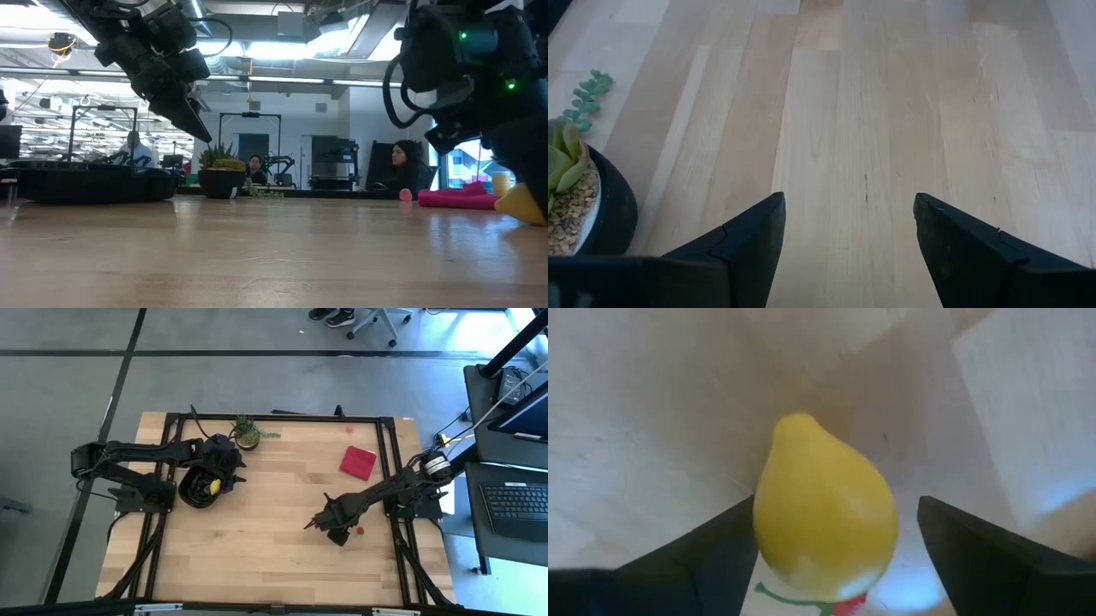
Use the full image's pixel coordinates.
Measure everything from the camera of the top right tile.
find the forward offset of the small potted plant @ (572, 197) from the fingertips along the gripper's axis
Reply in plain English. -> Counting only the direction the gripper points, the small potted plant @ (572, 197) is ahead of the jaw tips by 1.3 inches.
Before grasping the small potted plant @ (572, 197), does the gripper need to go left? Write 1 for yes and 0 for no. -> 1
